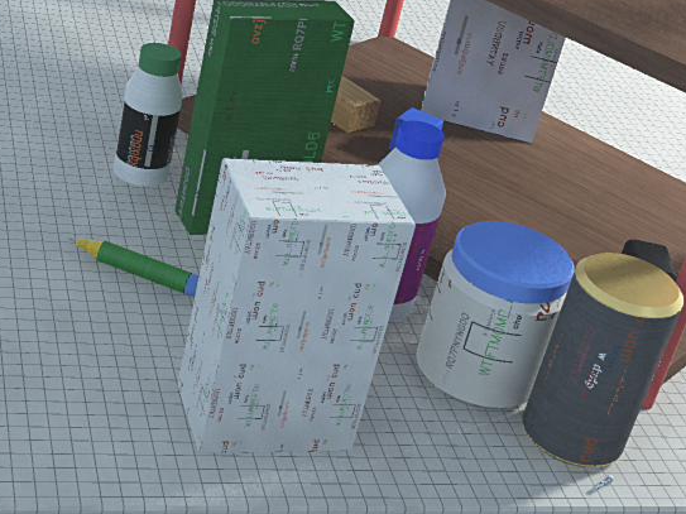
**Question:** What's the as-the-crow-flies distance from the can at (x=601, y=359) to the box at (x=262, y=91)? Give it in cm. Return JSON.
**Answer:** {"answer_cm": 30.2}

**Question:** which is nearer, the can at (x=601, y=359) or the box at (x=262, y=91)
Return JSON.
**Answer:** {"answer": "can"}

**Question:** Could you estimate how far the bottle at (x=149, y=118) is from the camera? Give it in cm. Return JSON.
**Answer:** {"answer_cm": 105.9}

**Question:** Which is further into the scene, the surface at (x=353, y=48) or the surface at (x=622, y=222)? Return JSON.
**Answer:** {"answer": "surface at (x=353, y=48)"}

